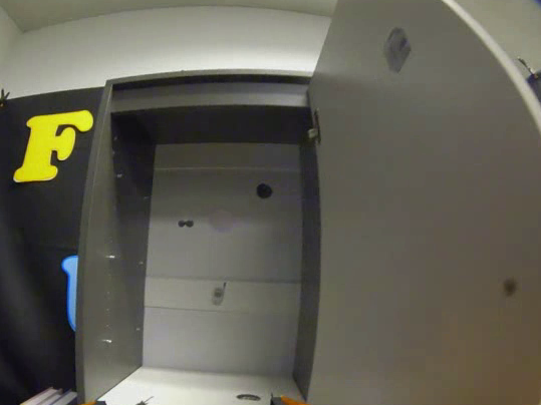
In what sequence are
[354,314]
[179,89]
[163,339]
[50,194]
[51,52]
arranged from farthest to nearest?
[51,52] > [50,194] > [163,339] > [179,89] > [354,314]

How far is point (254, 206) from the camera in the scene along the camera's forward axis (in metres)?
0.77

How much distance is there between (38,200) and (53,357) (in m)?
0.57

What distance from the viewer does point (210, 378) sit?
0.57 m

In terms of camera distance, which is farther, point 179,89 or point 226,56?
point 226,56

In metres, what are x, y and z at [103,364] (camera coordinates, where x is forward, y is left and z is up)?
(0.416, 0.269, -0.304)

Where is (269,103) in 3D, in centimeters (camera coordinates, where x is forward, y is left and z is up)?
(54.6, -0.7, 19.8)

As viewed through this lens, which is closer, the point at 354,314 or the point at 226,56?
the point at 354,314

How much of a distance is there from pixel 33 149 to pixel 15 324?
2.261 ft

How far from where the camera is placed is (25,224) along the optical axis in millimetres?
796

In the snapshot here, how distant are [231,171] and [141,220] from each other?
264mm

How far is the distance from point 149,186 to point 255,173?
0.866ft

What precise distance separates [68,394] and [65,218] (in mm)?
597

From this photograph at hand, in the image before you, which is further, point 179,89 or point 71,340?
point 71,340

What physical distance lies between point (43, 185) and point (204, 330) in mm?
742

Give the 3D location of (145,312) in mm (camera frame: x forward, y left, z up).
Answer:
(648, 280, -282)

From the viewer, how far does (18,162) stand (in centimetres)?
86.3

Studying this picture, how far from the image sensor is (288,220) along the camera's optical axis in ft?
2.52

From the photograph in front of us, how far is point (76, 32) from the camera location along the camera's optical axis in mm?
1319

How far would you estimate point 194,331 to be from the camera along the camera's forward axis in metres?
0.65

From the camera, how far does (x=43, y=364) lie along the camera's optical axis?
654 millimetres

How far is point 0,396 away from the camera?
1.822 feet

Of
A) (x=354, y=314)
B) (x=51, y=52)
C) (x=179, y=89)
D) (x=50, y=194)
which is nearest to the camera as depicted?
(x=354, y=314)
